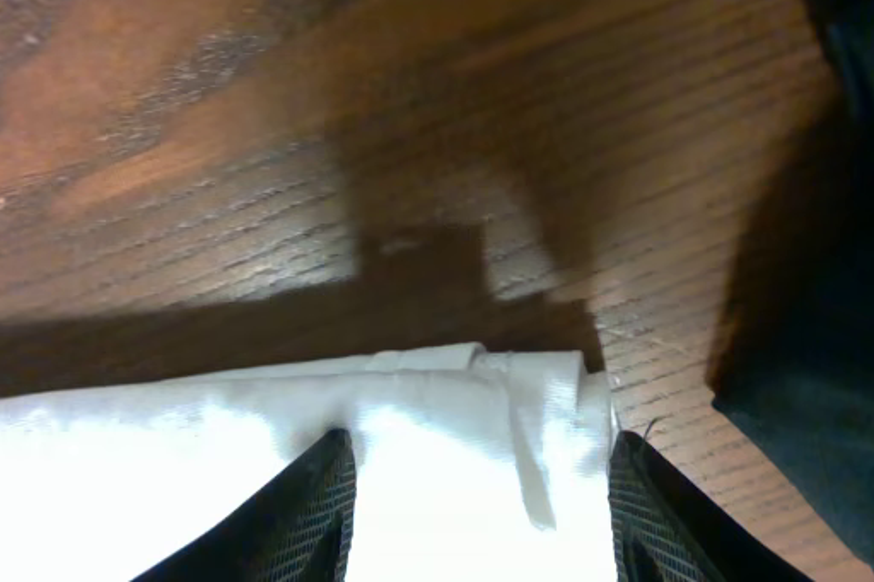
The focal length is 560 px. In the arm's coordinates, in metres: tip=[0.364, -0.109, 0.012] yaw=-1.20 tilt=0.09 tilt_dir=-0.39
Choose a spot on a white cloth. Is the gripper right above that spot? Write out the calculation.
White cloth: pixel (96, 473)
Spot straight below the gripper: (477, 418)
Gap right in the image ≈ -0.082 m
Gap up in the image ≈ -0.017 m
Image right, in the arm's axes = (cos(yaw), sin(yaw)) = (cos(-1.20), sin(-1.20)) = (0.362, -0.932)
Image up, in the arm's axes = (-sin(yaw), cos(yaw)) = (0.932, 0.362)
Move = gap right × image right + gap up × image up = -0.082 × (0.362, -0.932) + (-0.017) × (0.932, 0.362) = (-0.046, 0.070) m
Target = tip + move = (0.364, -0.109) + (-0.046, 0.070) = (0.318, -0.039) m
Distance to move = √((-0.046)² + 0.070²) = 0.084 m
Lined up (within 0.02 m)? 0.084 ≥ 0.02, so no
